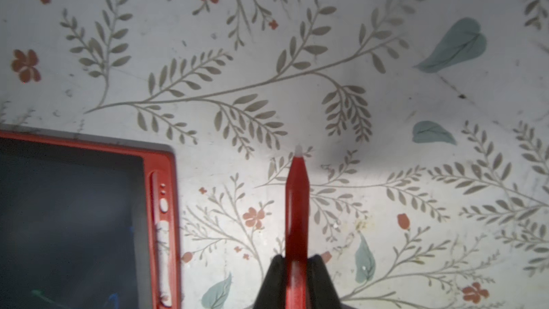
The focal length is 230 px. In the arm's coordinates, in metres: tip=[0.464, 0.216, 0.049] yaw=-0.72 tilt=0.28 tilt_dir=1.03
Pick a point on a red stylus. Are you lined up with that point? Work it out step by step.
Red stylus: pixel (296, 206)
Spot straight below the gripper: (301, 268)
Gap right in the picture ≈ -0.002 m
Gap up in the picture ≈ 0.027 m
Picture right, in the arm's axes = (cos(yaw), sin(yaw)) = (cos(-0.72), sin(-0.72)) = (0.752, -0.659)
Picture up, in the arm's axes = (-sin(yaw), cos(yaw)) = (0.659, 0.752)
Move = gap right * picture right + gap up * picture up = -0.002 * (0.752, -0.659) + 0.027 * (0.659, 0.752) = (0.016, 0.022) m
Goal = tip + move = (0.464, 0.216) + (0.016, 0.022) = (0.480, 0.238) m
Distance to move = sqrt(0.016^2 + 0.022^2) = 0.027 m
Lined up (within 0.02 m)? 0.027 >= 0.02, so no
